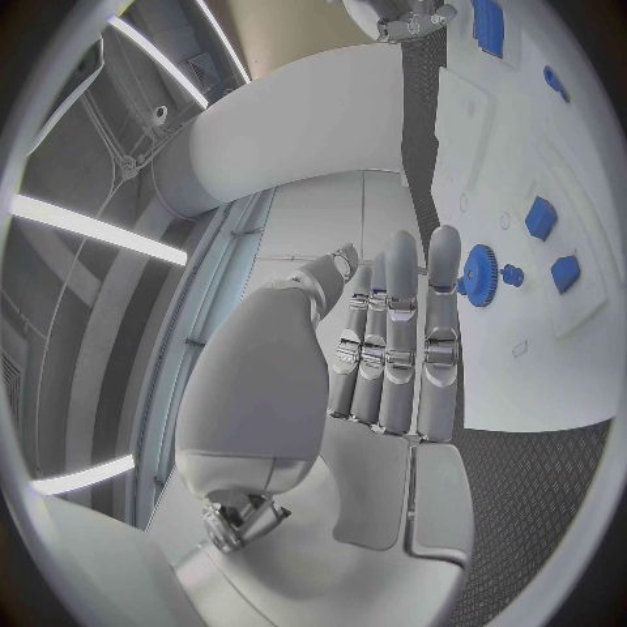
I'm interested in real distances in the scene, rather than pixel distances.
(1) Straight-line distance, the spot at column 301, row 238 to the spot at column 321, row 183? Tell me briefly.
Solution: The distance is about 1.9 feet.
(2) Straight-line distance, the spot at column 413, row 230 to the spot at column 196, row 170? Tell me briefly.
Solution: The distance is about 5.9 feet.
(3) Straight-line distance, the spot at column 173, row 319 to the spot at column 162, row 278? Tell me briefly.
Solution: The distance is about 1.2 feet.
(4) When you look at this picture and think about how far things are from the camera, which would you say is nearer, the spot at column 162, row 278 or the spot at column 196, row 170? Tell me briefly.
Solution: The spot at column 196, row 170, I think.
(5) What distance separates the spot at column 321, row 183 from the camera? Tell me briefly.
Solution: It's 5.0 feet away.
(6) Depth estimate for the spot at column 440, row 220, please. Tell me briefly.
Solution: The depth is 0.9 feet.
